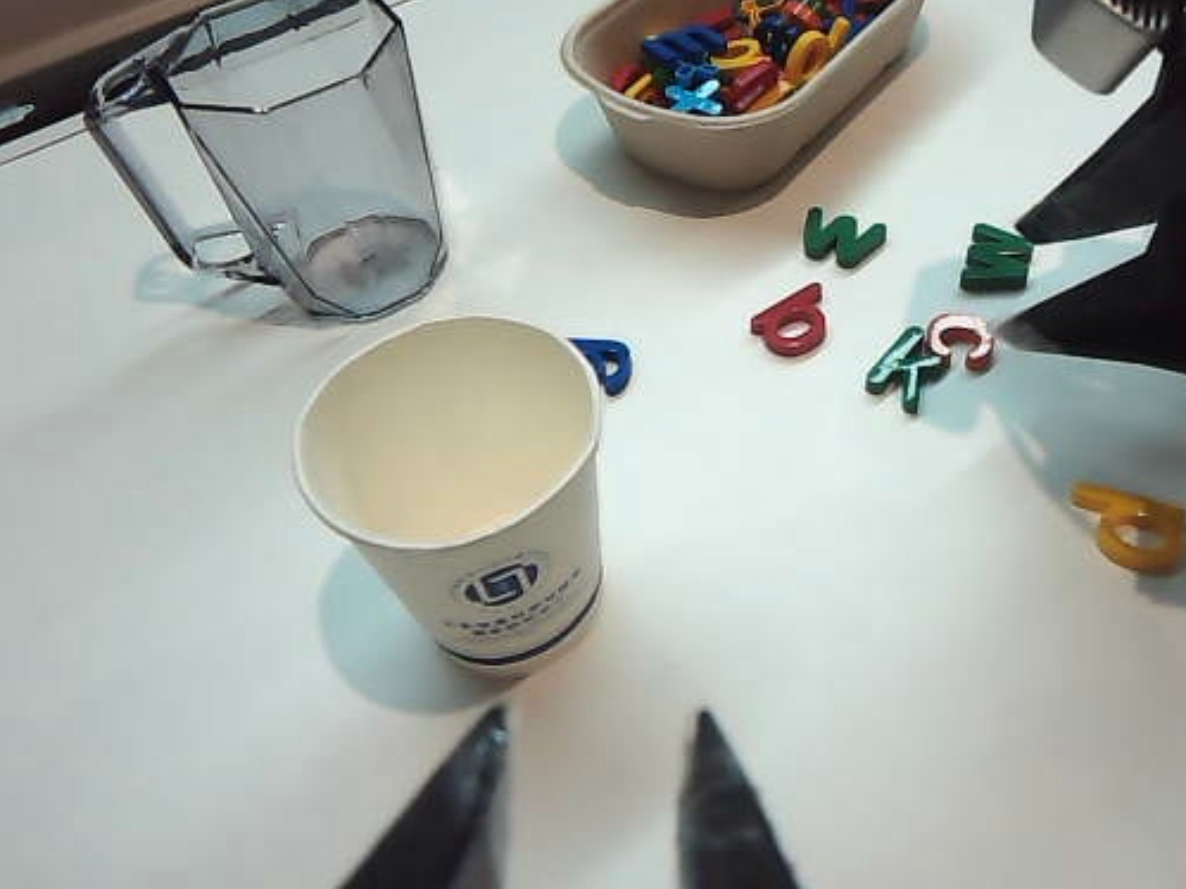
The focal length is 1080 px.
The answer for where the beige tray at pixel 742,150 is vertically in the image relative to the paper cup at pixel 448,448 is up.
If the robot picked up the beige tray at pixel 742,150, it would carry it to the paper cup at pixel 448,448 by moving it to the left in the frame.
